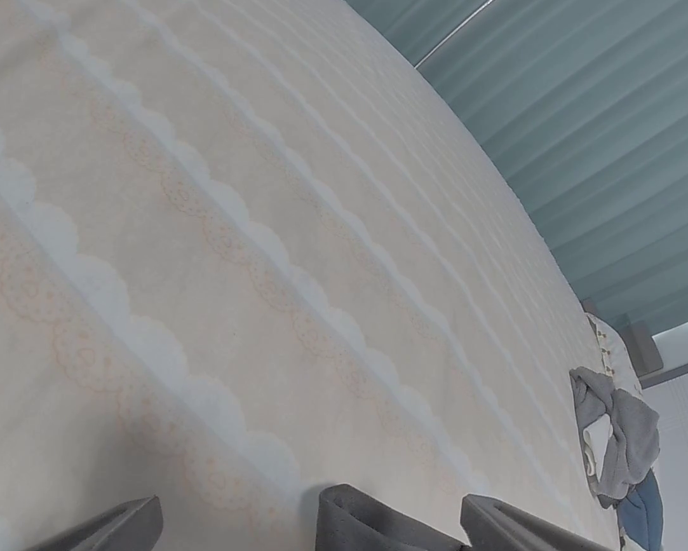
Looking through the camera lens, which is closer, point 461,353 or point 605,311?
point 461,353

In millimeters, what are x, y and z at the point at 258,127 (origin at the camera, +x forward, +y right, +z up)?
(206, -53, 98)

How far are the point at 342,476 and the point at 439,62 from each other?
5.052ft

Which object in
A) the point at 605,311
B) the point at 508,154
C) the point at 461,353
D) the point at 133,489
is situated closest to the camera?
the point at 133,489

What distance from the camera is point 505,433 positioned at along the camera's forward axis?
0.237 m

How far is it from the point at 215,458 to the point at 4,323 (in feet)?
0.260

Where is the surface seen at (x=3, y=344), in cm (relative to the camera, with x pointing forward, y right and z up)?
(6.3, -9.7, -1.5)

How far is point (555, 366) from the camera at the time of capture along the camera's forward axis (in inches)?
17.68

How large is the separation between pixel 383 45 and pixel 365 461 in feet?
3.526

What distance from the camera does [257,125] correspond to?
20.7 centimetres

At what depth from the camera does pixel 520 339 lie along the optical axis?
365 mm

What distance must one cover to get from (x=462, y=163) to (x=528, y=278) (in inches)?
9.65

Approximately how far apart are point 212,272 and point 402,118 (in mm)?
435

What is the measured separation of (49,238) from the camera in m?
0.088

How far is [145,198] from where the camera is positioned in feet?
0.406

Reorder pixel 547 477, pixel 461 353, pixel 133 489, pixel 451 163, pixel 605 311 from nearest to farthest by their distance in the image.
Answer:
pixel 133 489 < pixel 461 353 < pixel 547 477 < pixel 451 163 < pixel 605 311

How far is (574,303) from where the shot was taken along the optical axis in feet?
3.372

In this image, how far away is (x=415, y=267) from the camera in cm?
25.2

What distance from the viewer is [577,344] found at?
0.708 meters

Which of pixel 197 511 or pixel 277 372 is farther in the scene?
pixel 277 372

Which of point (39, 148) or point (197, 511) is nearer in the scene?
point (197, 511)

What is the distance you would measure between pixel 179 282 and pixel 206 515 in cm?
8.3

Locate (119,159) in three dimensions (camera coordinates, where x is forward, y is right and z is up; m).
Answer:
(0.124, -0.095, 0.055)
